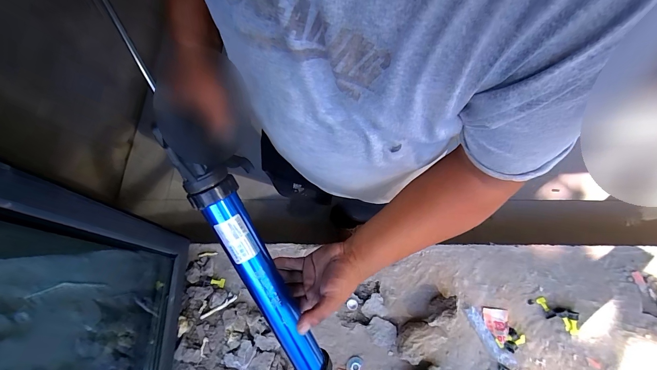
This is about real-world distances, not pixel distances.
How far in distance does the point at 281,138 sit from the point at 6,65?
4.376 ft

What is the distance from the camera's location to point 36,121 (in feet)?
3.81

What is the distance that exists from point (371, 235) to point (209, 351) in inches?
28.08

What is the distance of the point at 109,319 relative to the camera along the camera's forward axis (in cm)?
88.1

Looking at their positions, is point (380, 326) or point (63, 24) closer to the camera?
point (380, 326)

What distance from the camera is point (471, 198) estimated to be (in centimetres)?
38.2

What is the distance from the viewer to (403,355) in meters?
0.81

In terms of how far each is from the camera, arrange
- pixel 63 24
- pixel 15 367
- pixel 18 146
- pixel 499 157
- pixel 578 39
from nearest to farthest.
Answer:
pixel 578 39 < pixel 499 157 < pixel 15 367 < pixel 18 146 < pixel 63 24

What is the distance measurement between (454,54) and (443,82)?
0.03 metres

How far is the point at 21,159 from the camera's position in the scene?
3.478 ft

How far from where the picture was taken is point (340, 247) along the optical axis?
46.7 cm

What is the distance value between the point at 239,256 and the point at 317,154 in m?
0.18

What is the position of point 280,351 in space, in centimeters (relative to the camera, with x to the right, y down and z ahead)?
(-14.2, 48.8, 85.0)

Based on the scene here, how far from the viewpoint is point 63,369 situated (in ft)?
2.87

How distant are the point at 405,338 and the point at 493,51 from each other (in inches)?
31.99

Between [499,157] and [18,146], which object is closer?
[499,157]

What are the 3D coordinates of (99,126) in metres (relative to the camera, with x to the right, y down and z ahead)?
(-1.208, -0.306, 1.527)

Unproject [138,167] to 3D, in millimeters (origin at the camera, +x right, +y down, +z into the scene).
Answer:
(-1116, -105, 1704)

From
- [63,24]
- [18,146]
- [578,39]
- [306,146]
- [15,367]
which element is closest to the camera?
[578,39]

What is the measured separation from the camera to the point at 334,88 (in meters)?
0.34

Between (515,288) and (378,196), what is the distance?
66.8 centimetres

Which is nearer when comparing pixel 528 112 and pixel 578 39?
pixel 578 39

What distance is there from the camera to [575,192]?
158.9cm
